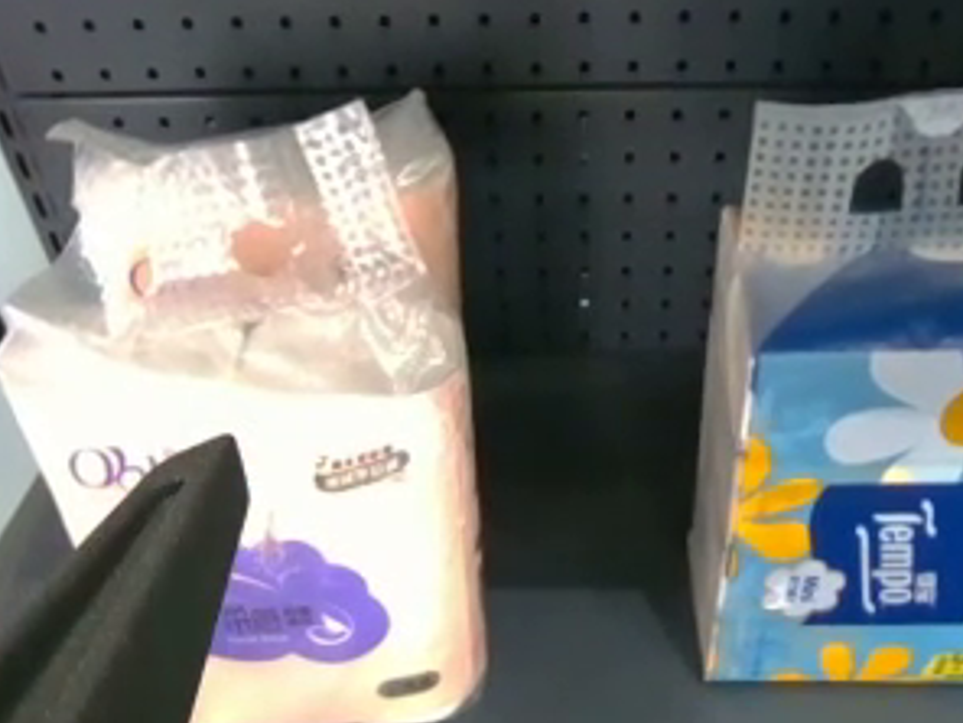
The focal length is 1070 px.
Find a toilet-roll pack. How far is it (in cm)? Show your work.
Location: (248, 304)
Opposite edges: (27, 441), (468, 407)
Size in pixels = sqrt((468 - 27)^2 + (441 - 407)^2) = 442 px
Physical size ≈ 15.5 cm
Depth = focal length * physical size / size in pixels = 1070 * 15.5 / 442 = 37.5 cm
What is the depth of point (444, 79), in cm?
54.3
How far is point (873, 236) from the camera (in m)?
0.382
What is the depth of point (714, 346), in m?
0.451
